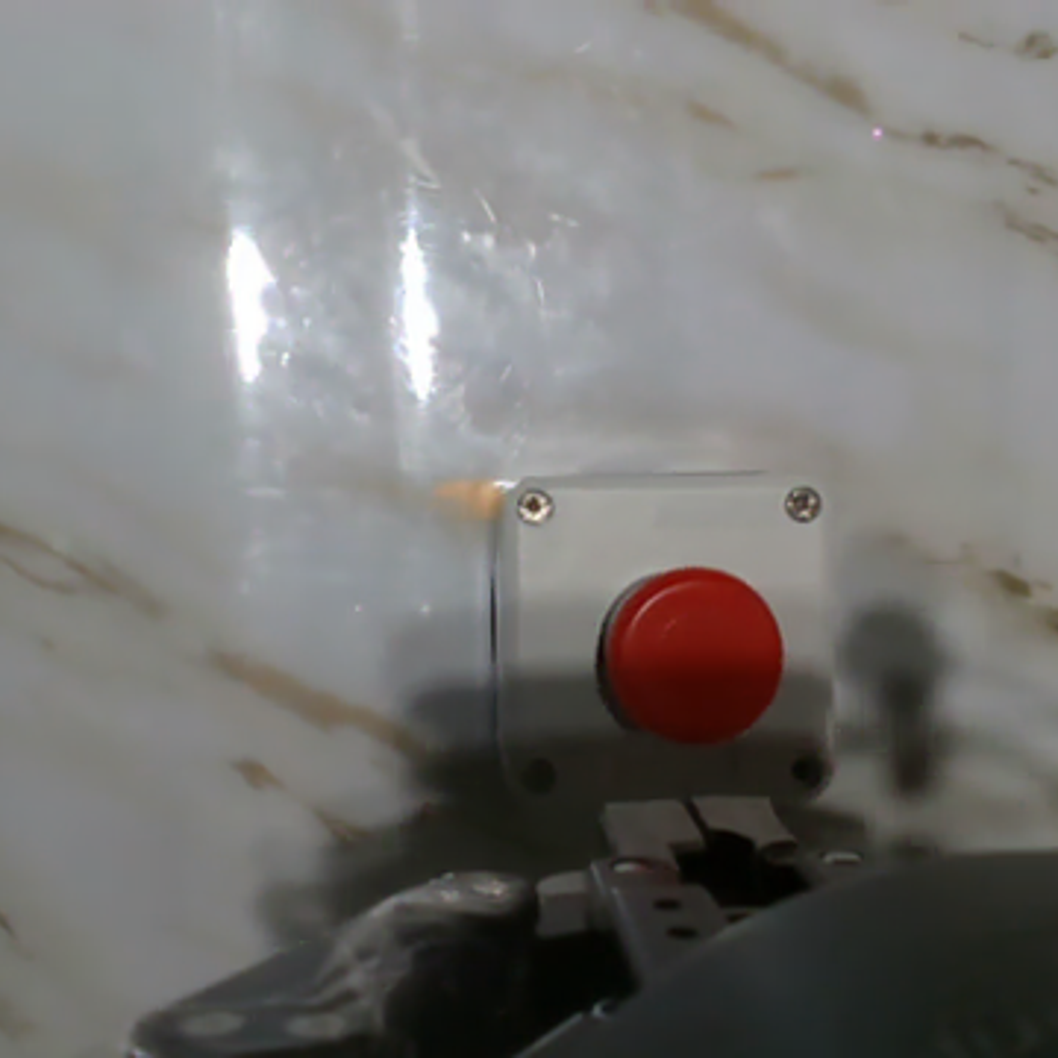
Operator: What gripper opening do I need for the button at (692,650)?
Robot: 3.6 cm.
